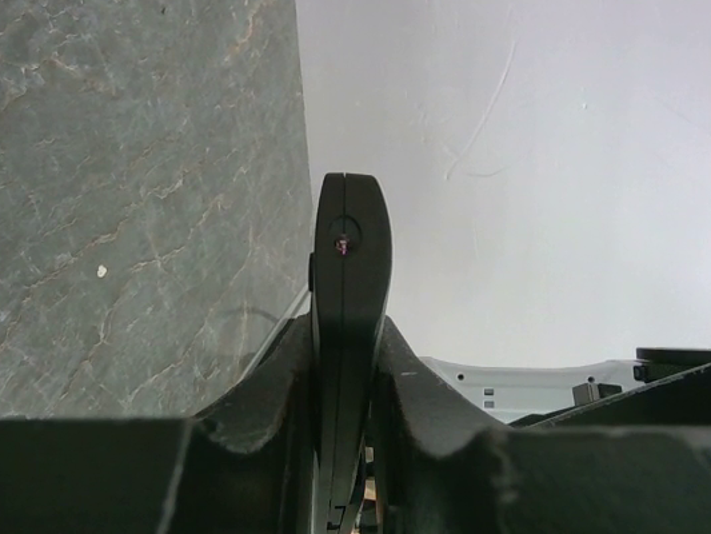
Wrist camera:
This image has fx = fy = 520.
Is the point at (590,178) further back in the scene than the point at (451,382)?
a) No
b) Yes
b
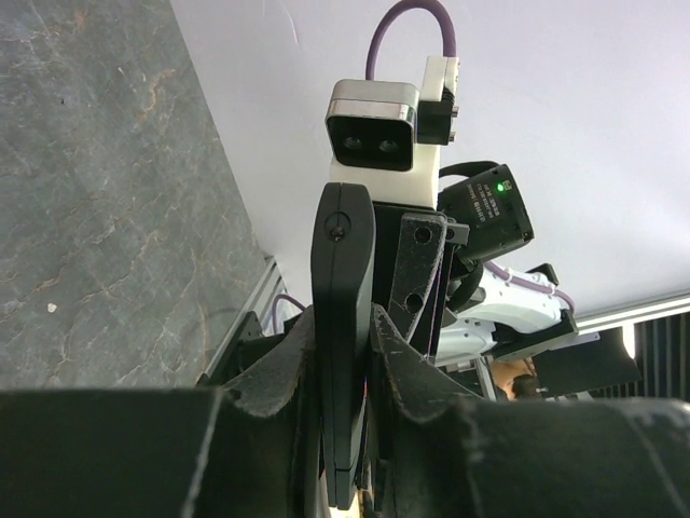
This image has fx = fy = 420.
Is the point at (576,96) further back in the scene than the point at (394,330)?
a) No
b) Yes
b
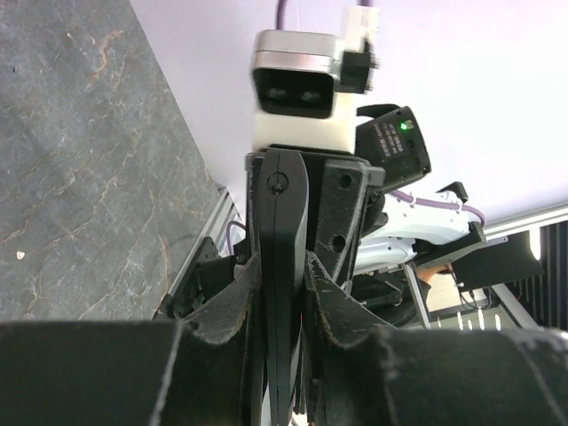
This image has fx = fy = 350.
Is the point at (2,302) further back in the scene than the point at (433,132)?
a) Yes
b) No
b
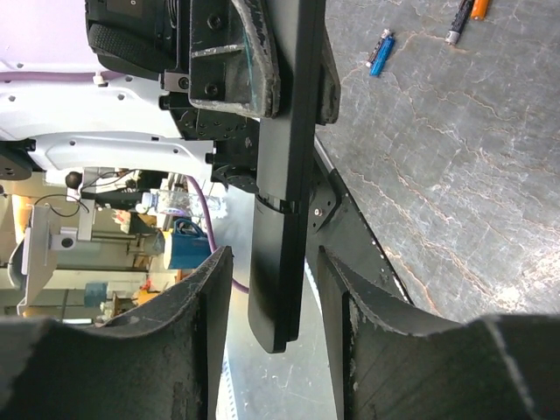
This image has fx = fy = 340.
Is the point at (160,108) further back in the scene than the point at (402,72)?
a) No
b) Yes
a
